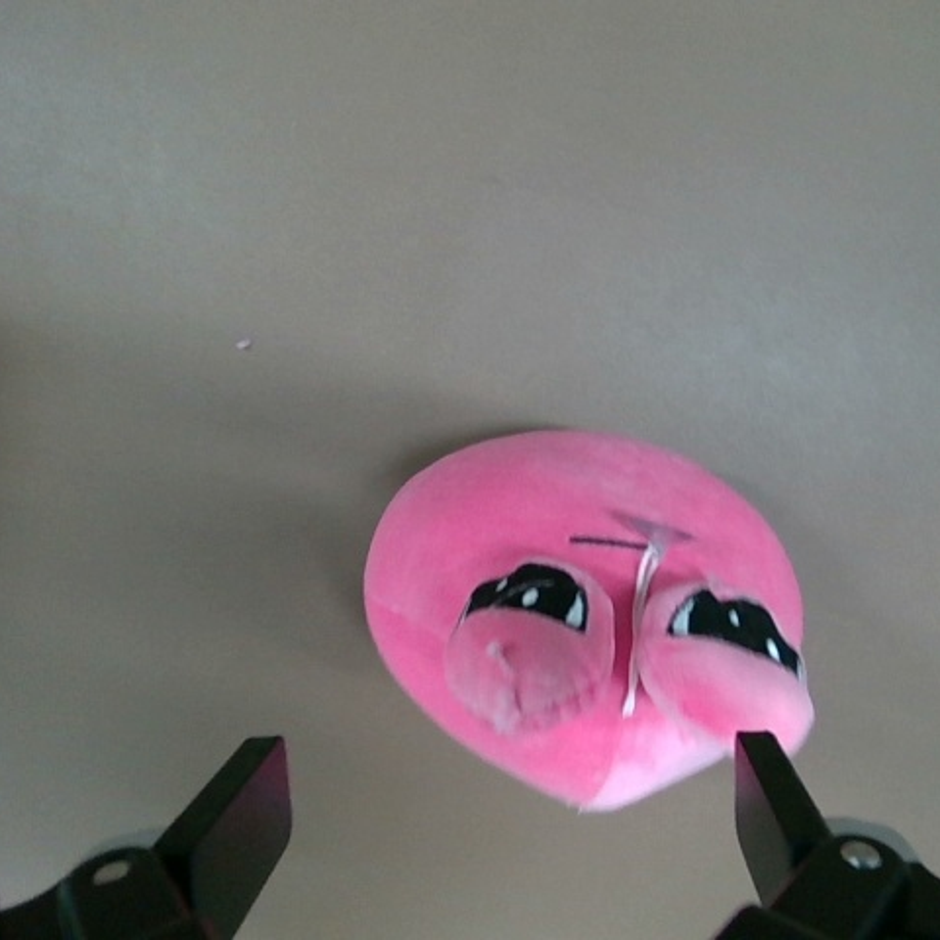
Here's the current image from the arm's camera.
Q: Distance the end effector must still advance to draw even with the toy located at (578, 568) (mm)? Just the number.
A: 88
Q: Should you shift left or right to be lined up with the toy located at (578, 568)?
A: right
